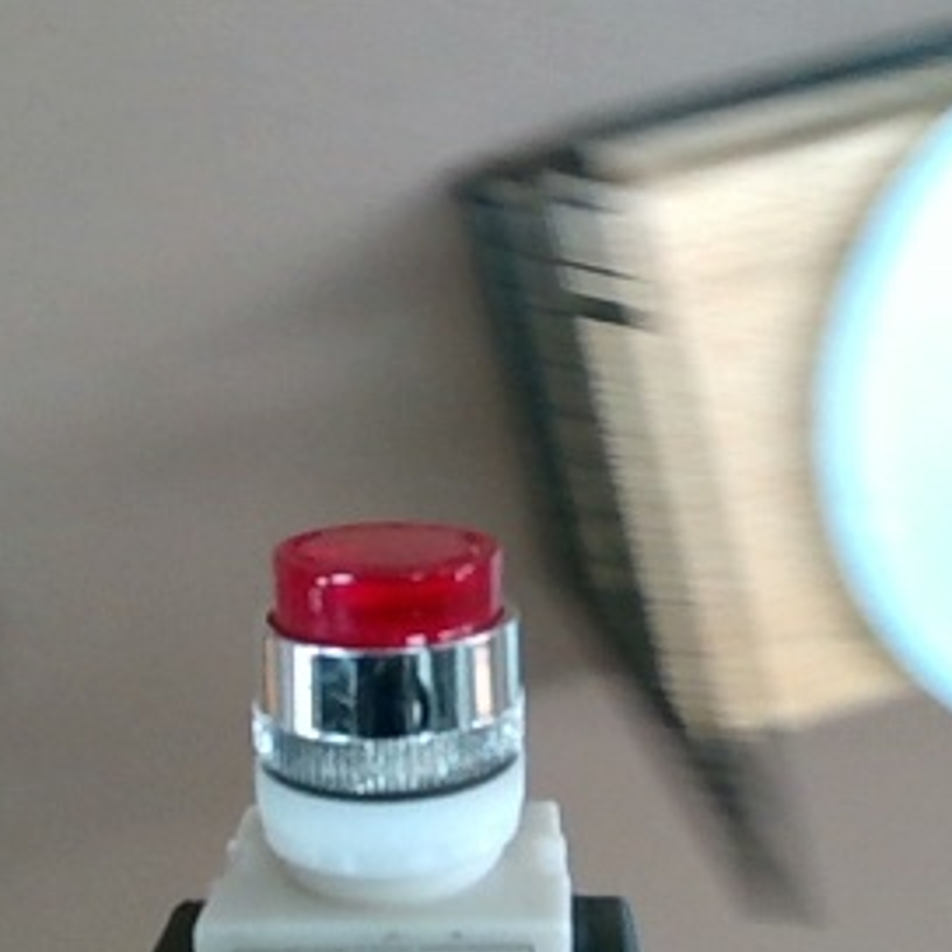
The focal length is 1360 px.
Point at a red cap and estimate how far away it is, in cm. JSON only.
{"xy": [355, 586], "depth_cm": 13.9}
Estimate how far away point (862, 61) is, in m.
0.477
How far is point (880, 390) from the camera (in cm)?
32.2
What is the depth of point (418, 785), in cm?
14.0
